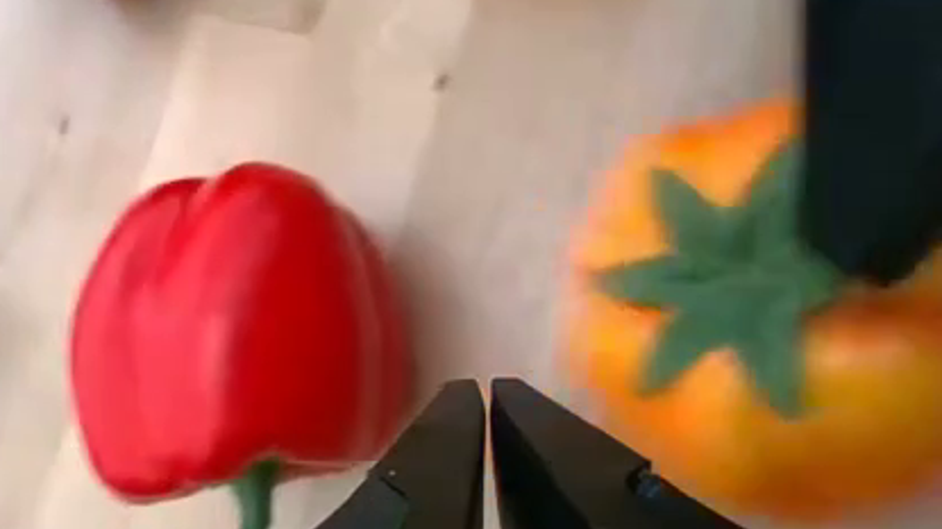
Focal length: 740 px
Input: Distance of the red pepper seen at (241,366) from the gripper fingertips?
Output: 2.4 in.
